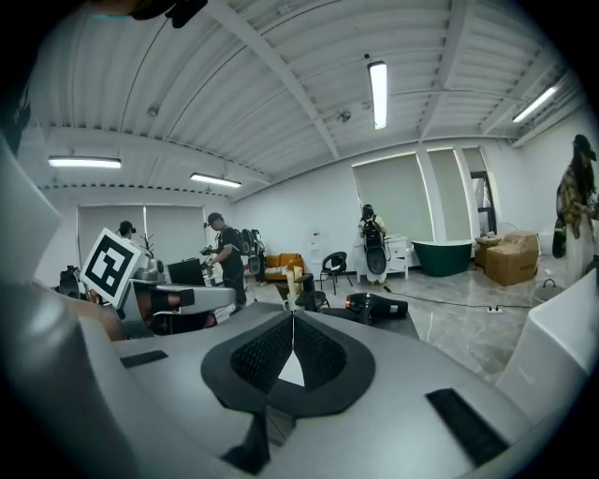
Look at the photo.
What depth would a depth sensor at the camera report for the hair dryer at 376,306?
A. 0.46 metres B. 0.28 metres
A. 0.46 metres

I want to know how far the spot at pixel 337,307 is from the camera.
A. 1.90 metres B. 2.79 metres
A. 1.90 metres

The spot at pixel 327,184 and the spot at pixel 388,317: which is further from the camera?
A. the spot at pixel 388,317 B. the spot at pixel 327,184
B. the spot at pixel 327,184

the depth at the spot at pixel 352,182?
A. 3.03 metres B. 4.79 metres
A. 3.03 metres

Compute the depth of the spot at pixel 199,275 in camera coordinates.
A. 1.38 metres B. 1.95 metres
A. 1.38 metres

Estimate the distance between the camera and the spot at pixel 346,204.
A. 3.12 metres B. 2.22 metres
A. 3.12 metres

Checking: how far is the spot at pixel 255,259 from my camera right now?
A. 5.22 metres B. 8.19 metres C. 2.12 metres D. 3.33 metres
D. 3.33 metres

